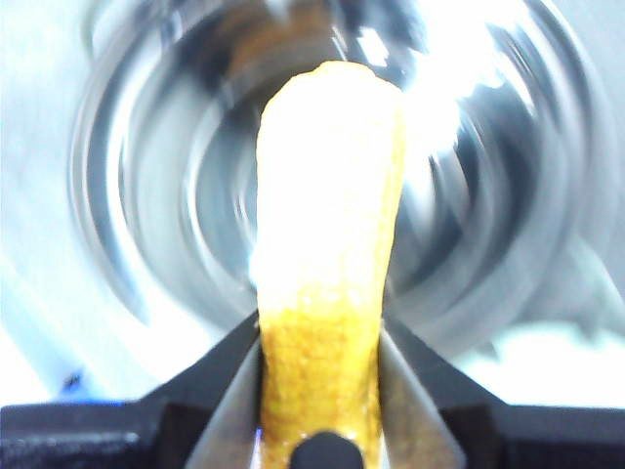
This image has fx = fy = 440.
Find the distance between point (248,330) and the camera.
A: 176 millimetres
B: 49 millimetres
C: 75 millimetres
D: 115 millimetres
D

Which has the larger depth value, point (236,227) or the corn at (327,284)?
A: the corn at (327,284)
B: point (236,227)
B

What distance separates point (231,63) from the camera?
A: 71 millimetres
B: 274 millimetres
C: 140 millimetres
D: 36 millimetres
B

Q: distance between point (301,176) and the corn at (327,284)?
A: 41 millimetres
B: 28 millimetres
B

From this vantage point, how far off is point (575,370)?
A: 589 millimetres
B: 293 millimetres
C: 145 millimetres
B

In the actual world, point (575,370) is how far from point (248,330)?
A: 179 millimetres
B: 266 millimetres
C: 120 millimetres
B

